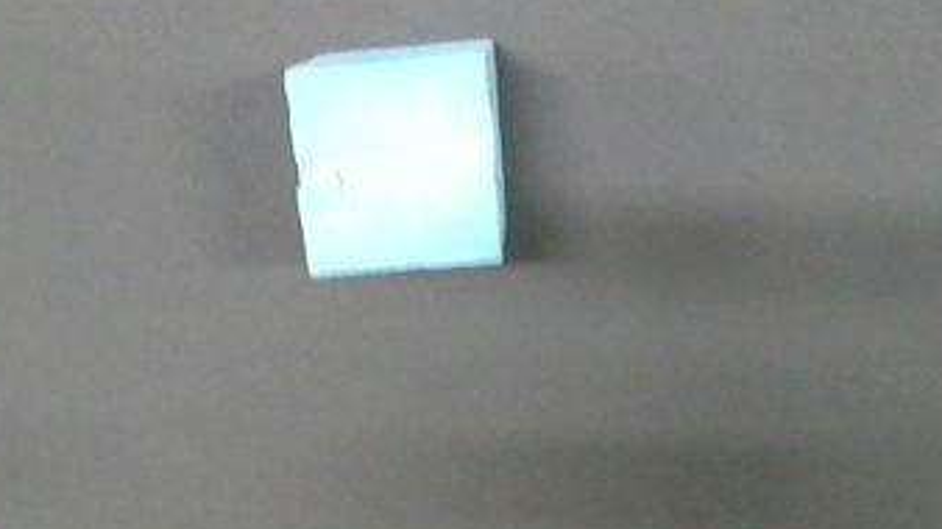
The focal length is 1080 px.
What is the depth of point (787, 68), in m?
0.358
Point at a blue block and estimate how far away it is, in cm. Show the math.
Location: (391, 123)
Edge pixels: (388, 49), (404, 268)
Size in the image = sqrt((404 - 388)^2 + (268 - 49)^2) = 220 px
Real size ≈ 6.5 cm
Distance from the camera = focal length * real size / size in the image = 1080 * 6.5 / 220 = 31.9 cm
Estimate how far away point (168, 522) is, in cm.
42.8
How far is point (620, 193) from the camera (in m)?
0.375
